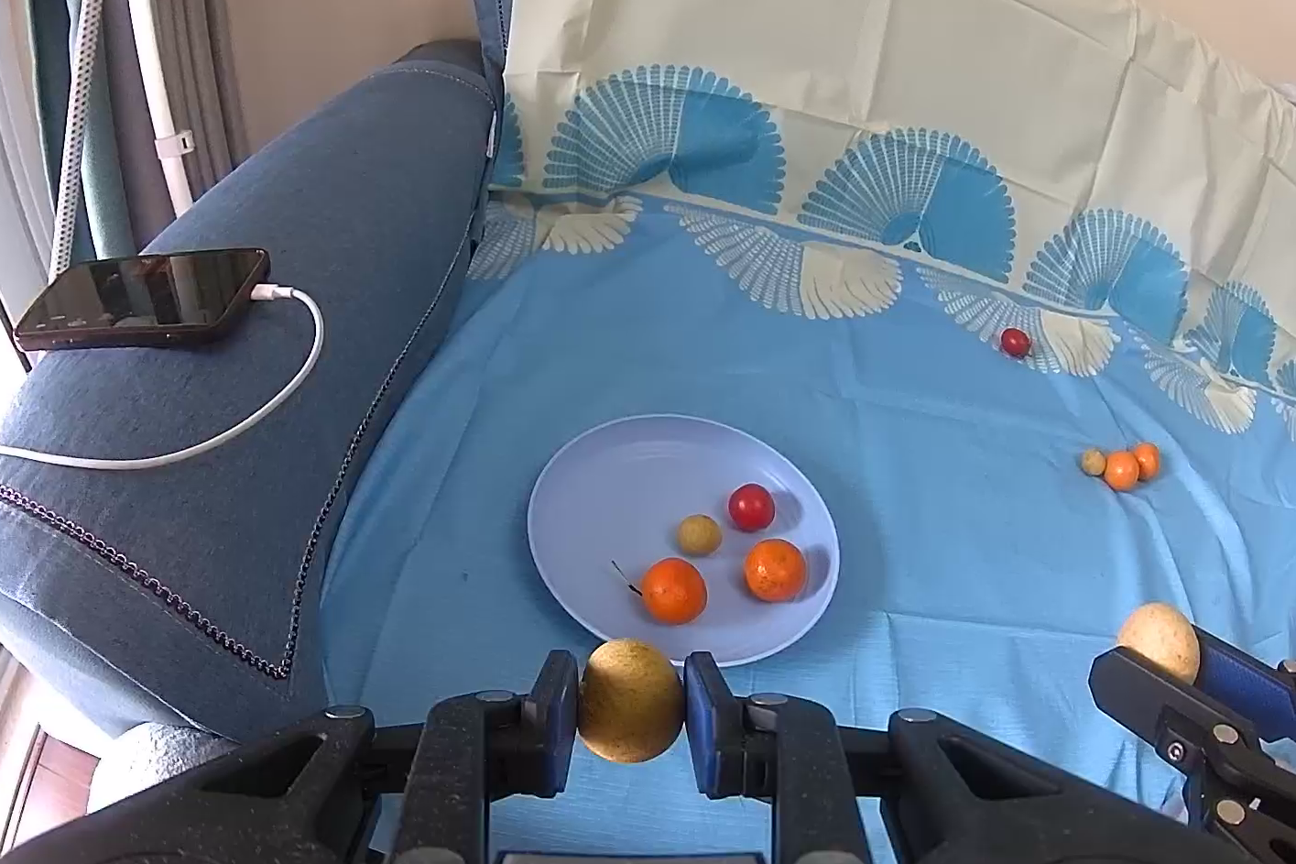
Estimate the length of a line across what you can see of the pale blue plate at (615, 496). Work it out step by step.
Actual size ≈ 20.1 cm
Edges: (533, 487), (833, 589)
Size in the image = √((833 − 533)² + (589 − 487)²) = 317 px
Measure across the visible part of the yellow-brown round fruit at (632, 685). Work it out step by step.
Actual size ≈ 2.5 cm
Edges: (629, 762), (634, 640)
Size in the image = √((634 − 629)² + (762 − 640)²) = 122 px
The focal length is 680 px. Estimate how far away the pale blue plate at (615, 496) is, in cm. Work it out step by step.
Depth = focal length × actual size / size in the image = 680 × 20.1 / 317 = 43.1 cm
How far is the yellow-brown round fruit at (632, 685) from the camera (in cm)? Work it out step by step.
Depth = focal length × actual size / size in the image = 680 × 2.5 / 122 = 13.9 cm
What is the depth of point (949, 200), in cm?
67.9
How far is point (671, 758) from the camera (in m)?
0.35
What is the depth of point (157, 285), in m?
0.30
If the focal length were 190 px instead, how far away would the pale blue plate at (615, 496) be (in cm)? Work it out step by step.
Depth = focal length × actual size / size in the image = 190 × 20.1 / 317 = 12.0 cm
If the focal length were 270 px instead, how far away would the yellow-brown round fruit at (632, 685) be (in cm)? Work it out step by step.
Depth = focal length × actual size / size in the image = 270 × 2.5 / 122 = 5.5 cm
